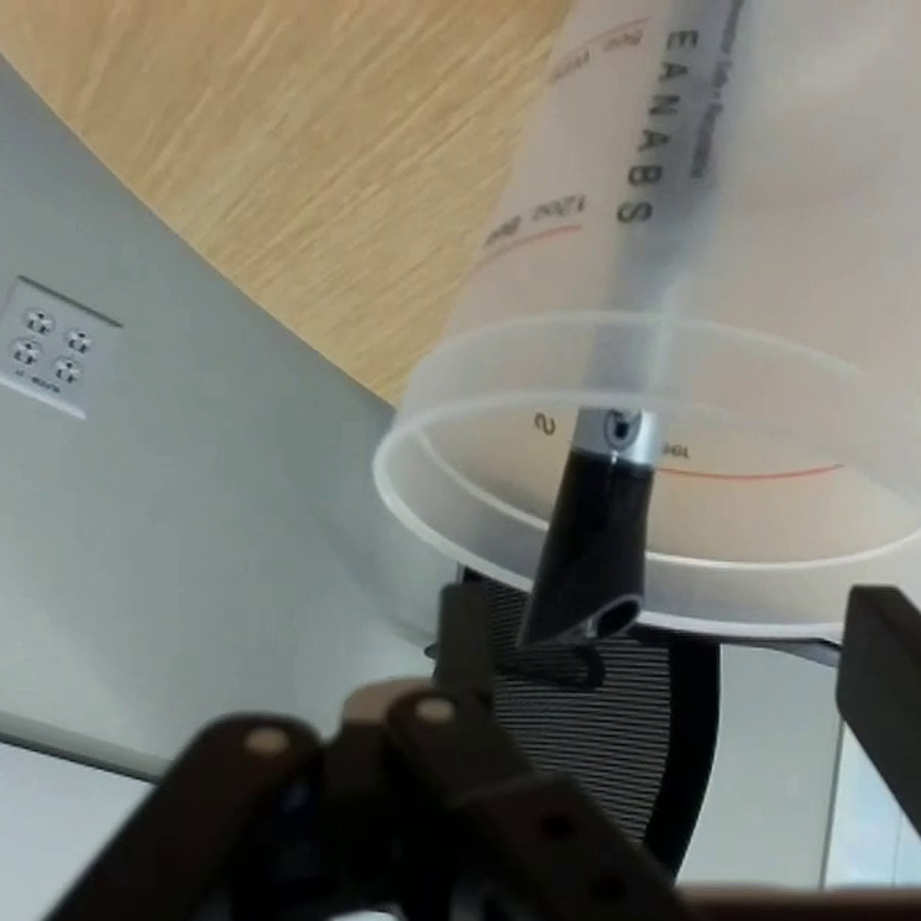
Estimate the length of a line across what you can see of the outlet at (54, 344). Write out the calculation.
True size ≈ 11.9 cm
Opposite edges: (31, 396), (74, 302)
Apparent size = √((74 - 31)² + (396 - 302)²) = 103 px
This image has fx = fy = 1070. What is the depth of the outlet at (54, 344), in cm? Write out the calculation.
Distance = focal length · true size / apparent size = 1070 · 11.9 / 103 = 123.6 cm
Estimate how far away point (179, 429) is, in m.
1.257
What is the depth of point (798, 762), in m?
1.949
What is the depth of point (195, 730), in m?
1.220
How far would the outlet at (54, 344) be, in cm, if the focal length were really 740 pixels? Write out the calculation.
Distance = focal length · true size / apparent size = 740 · 11.9 / 103 = 85.5 cm
